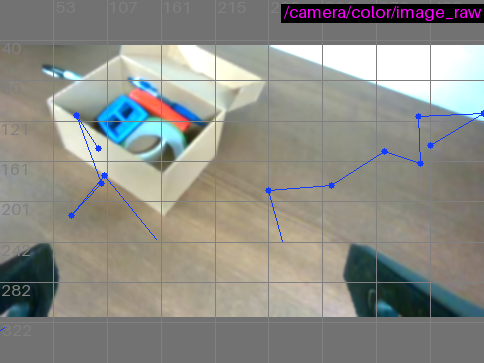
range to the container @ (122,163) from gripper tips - 29.9 cm
